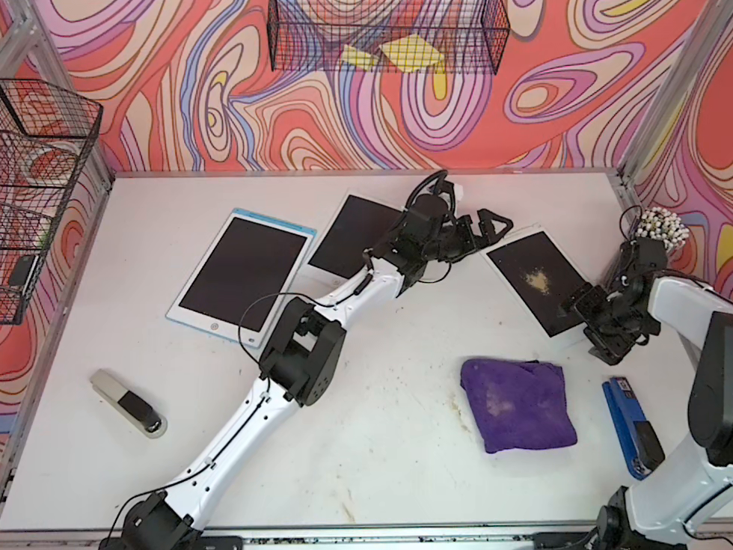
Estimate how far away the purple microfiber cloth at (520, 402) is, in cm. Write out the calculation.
Edge pixels: (472, 406), (568, 397)
Actual span ~ 15.1 cm
Apparent span = sqrt((568 - 472)**2 + (406 - 397)**2) = 96 px
Focal length ~ 550 px
Depth = focal length * actual span / apparent span = 550 * 15.1 / 96 = 86.5 cm
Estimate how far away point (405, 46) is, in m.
0.920
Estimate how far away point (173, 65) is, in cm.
106.3
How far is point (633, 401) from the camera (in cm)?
86.2
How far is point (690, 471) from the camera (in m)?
0.550
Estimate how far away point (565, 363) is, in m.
0.939
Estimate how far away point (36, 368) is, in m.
0.984
